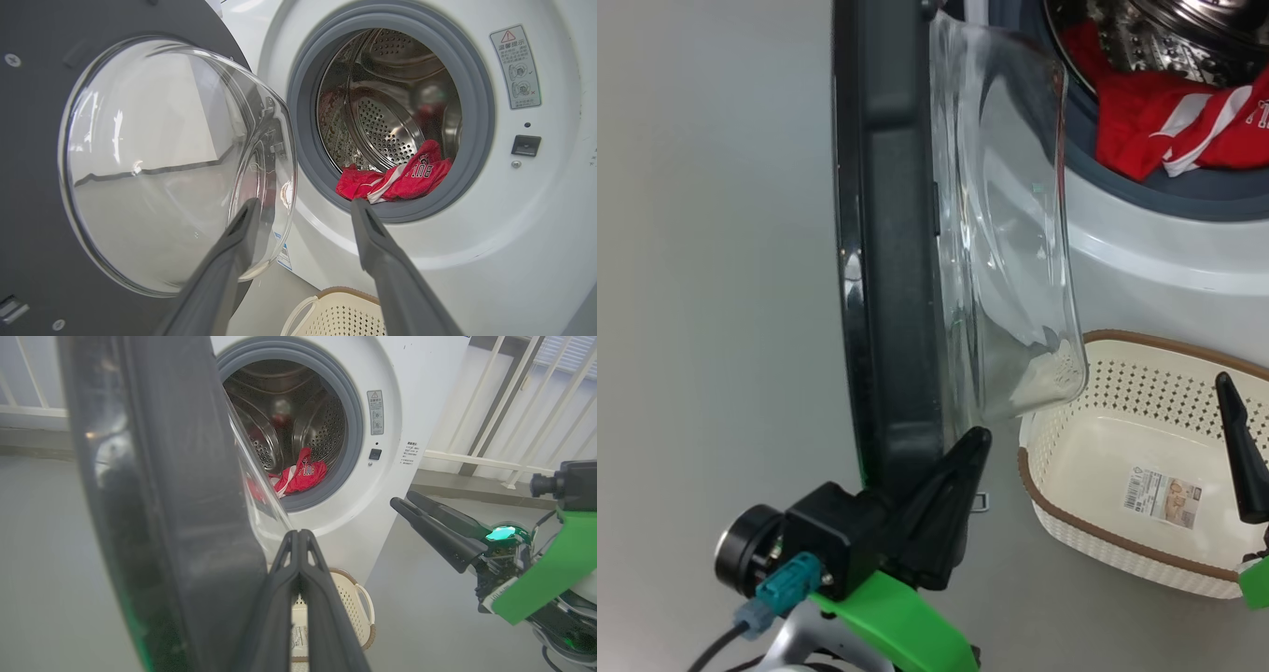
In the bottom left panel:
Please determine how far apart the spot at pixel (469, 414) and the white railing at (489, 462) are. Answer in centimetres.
33.1 centimetres.
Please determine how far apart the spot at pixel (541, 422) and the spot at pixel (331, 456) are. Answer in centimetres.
161.1 centimetres.
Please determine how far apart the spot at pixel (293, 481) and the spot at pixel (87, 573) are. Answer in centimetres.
72.3 centimetres.
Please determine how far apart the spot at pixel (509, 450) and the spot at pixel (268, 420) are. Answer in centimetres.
156.9 centimetres.
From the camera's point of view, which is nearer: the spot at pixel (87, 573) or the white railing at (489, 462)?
The spot at pixel (87, 573).
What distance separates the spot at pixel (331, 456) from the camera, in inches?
22.0 inches.
